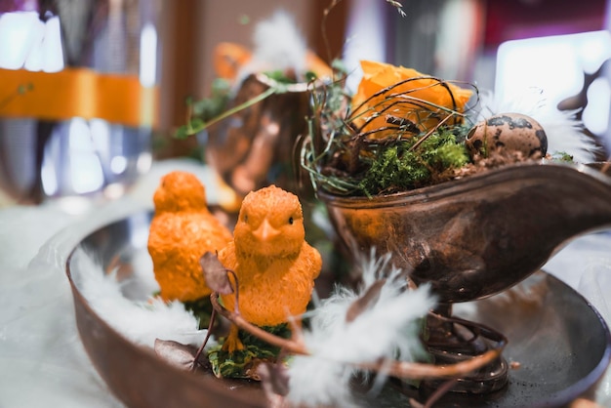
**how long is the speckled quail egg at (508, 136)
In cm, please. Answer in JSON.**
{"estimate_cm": 3.0}

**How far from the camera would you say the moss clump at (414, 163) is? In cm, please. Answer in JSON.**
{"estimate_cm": 27.2}

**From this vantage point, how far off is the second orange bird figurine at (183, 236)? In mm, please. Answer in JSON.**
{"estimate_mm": 312}

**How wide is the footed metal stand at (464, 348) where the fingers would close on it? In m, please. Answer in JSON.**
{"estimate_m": 0.040}

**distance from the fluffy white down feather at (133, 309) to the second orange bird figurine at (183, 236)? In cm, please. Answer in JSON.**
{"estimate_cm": 4.0}

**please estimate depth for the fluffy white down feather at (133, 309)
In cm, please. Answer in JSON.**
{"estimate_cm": 30.5}

